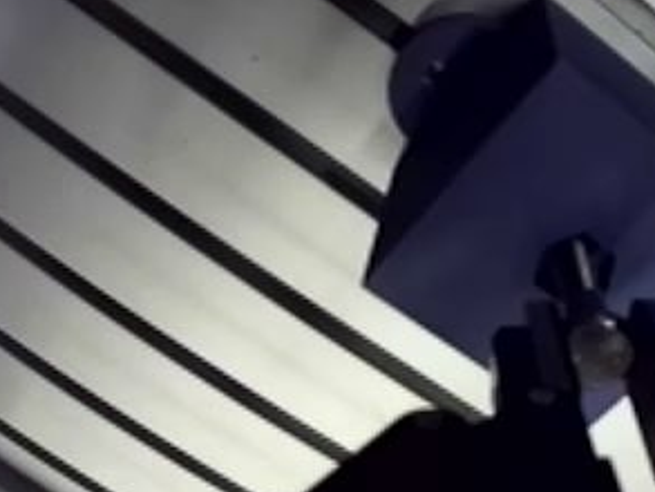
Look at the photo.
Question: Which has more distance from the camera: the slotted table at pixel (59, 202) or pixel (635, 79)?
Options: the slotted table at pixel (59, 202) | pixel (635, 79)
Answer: the slotted table at pixel (59, 202)

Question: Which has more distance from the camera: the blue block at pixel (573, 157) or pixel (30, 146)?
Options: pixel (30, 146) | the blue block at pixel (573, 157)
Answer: pixel (30, 146)

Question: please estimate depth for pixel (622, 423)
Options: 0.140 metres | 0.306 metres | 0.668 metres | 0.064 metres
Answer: 0.306 metres

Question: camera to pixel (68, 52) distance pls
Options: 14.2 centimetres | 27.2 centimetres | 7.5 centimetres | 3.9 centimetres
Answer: 27.2 centimetres

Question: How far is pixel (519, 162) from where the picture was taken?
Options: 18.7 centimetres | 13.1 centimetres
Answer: 18.7 centimetres

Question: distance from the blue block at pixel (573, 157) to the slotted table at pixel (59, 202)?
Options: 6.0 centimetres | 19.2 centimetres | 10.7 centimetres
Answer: 19.2 centimetres

